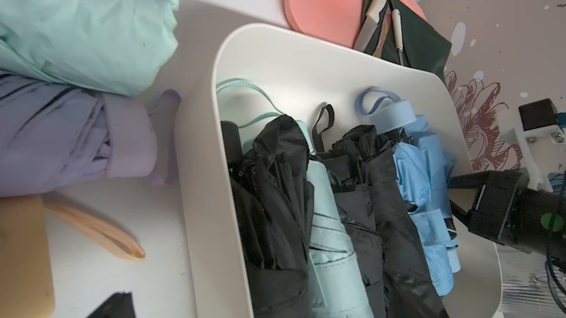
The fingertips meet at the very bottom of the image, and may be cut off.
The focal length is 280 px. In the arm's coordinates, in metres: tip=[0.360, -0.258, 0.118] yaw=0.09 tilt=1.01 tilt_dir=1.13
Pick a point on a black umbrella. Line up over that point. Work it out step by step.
Black umbrella: at (274, 229)
Spot straight below the gripper: (156, 281)
Error right in the image ≈ 0.029 m
Error up in the image ≈ 0.024 m
Image right, in the arm's axes = (cos(yaw), sin(yaw)) = (cos(0.09), sin(0.09)) = (0.996, 0.090)
Image up, in the arm's axes = (-sin(yaw), cos(yaw)) = (-0.090, 0.996)
Move = error right × image right + error up × image up = 0.029 × (0.996, 0.090) + 0.024 × (-0.090, 0.996) = (0.027, 0.027) m
Target = tip + move = (0.360, -0.258) + (0.027, 0.027) = (0.387, -0.231) m
Length of the move = √(0.027² + 0.027²) = 0.038 m
Lined up before moving (within 0.02 m)? 0.038 ≥ 0.02, so no
